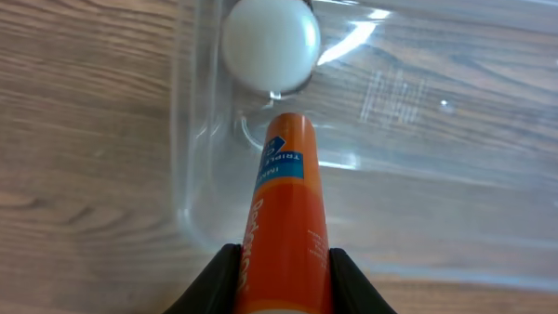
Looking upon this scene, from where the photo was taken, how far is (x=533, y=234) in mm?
260

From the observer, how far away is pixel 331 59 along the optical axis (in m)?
0.202

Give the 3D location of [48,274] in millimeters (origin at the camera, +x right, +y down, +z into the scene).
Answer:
(-204, 104, 268)

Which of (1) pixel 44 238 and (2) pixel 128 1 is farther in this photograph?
(1) pixel 44 238

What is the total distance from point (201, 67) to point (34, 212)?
18.3 centimetres

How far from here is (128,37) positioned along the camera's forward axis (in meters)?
0.195

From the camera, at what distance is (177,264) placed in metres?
0.265

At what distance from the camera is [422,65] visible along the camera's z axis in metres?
0.204

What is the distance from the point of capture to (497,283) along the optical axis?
0.920 ft

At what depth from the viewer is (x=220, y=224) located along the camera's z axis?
250 millimetres

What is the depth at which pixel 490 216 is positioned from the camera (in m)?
0.252

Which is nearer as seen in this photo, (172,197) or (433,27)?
(433,27)

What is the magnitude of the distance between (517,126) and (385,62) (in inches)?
4.56

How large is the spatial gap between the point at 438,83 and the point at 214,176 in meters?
0.176

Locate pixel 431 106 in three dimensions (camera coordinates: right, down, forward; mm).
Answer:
(109, -36, 215)

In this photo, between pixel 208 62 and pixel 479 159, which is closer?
pixel 208 62

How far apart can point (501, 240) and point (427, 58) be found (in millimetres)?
179

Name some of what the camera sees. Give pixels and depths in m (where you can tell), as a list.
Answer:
- orange tube (285, 200): 0.097 m
- white-capped bottle (270, 36)
